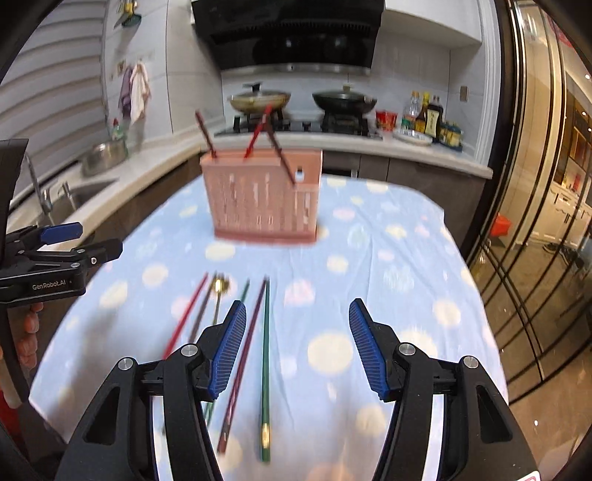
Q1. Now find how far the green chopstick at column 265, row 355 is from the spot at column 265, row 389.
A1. That's roughly 0.04m.

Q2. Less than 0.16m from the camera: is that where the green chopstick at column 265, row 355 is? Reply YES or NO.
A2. NO

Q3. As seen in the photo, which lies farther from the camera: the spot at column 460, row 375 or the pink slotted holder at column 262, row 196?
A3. The pink slotted holder at column 262, row 196 is the farther one.

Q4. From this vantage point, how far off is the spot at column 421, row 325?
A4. The depth is 0.26m.

